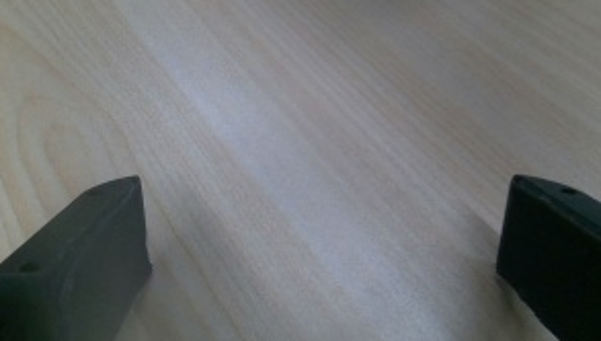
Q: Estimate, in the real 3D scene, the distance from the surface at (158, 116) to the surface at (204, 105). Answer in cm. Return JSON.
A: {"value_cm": 1.3}
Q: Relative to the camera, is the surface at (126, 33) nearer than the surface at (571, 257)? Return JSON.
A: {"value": false}
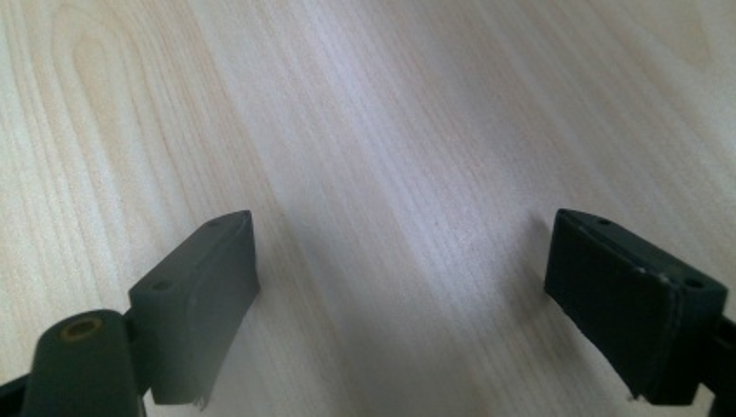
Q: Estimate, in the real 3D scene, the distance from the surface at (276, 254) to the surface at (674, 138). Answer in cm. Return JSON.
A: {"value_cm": 11.6}
